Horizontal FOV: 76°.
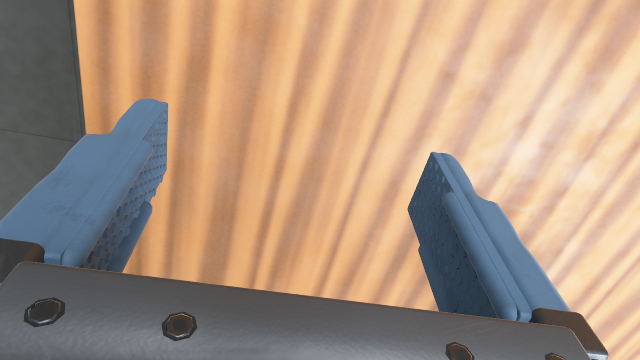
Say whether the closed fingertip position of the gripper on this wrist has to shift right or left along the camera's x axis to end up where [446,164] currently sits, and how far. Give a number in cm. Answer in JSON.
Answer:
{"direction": "right", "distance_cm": 5.3}

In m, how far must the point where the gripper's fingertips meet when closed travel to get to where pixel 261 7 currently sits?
0.246

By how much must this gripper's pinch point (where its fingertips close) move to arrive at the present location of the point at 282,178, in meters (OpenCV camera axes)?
(-0.033, 0.006, 0.293)

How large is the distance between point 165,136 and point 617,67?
431 millimetres

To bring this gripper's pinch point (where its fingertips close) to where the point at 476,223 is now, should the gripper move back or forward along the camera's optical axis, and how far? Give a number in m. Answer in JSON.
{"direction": "back", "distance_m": 0.036}

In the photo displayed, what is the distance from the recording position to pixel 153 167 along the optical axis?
0.435ft

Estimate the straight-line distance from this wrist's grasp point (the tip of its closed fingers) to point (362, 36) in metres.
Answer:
0.250

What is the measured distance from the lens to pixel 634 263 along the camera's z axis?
53.8 centimetres

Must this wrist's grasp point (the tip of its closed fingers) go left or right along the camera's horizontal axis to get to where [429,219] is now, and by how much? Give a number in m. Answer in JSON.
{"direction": "right", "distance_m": 0.046}

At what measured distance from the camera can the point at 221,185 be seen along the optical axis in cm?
44.8

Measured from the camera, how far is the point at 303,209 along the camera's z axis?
47.0cm

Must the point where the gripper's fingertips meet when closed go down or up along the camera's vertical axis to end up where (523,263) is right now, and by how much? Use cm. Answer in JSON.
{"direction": "down", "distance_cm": 2.9}

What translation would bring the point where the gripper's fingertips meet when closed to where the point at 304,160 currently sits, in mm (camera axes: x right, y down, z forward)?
(-9, -13, 282)

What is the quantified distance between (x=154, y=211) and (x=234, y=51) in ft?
0.692

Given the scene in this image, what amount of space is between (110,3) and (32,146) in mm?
1379

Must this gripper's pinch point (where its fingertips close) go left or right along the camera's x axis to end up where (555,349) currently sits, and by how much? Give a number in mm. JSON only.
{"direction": "right", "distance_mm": 48}

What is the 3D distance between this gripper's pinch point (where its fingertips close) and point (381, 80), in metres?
0.261

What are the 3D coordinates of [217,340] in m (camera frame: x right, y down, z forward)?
(-0.014, 0.023, 0.058)

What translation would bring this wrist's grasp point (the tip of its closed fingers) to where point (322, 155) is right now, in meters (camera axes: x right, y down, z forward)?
(0.011, -0.019, 0.279)

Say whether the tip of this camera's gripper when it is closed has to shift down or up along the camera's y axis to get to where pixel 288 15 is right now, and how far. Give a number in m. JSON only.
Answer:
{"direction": "up", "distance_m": 0.136}
